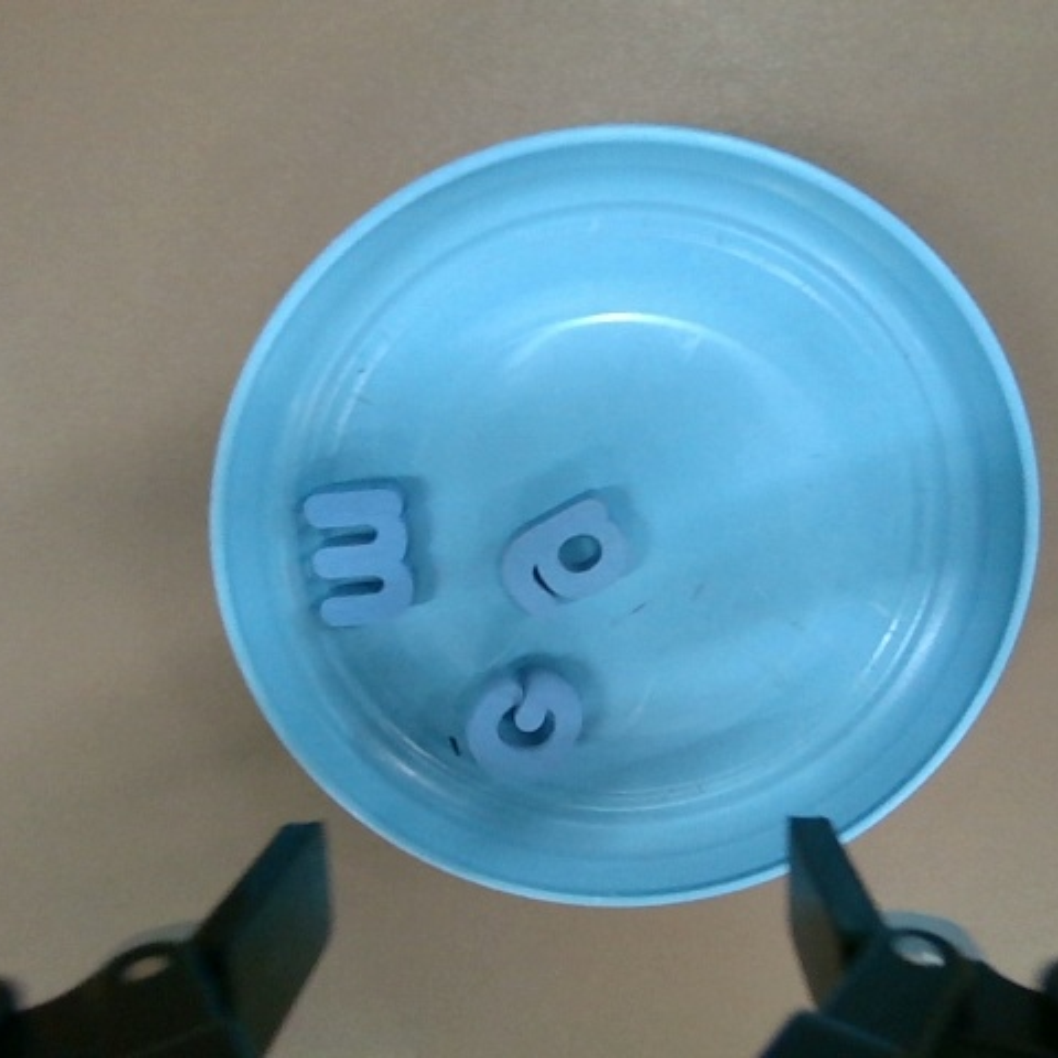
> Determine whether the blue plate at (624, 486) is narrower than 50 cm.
Yes.
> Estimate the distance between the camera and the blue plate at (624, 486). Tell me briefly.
Looks like 22.0 cm.
